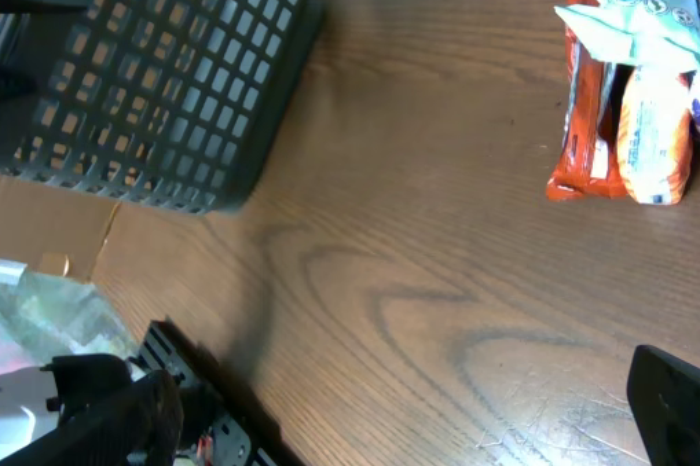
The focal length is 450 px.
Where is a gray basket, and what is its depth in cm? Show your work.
Location: (169, 65)
Opposite edges: (13, 53), (283, 108)
Size in pixels = sqrt((283 - 13)^2 + (108 - 53)^2) = 276 px
Actual size ≈ 27.3 cm
Depth = focal length * actual size / size in pixels = 450 * 27.3 / 276 = 44.5 cm
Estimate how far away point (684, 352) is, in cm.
24.8
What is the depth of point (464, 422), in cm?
31.7
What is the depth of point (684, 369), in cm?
7.8
